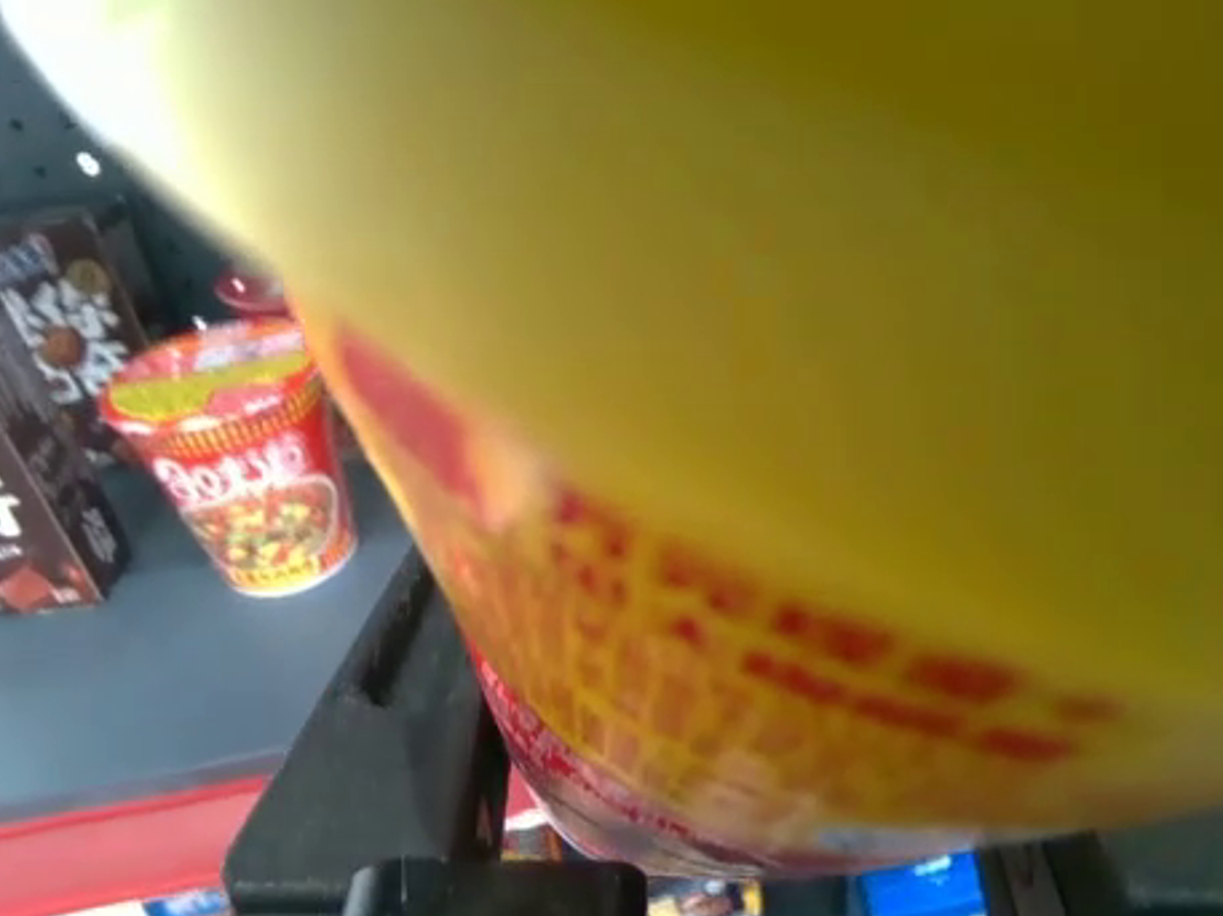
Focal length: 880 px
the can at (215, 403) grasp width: 6.9 centimeters
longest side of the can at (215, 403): 12.4 centimeters
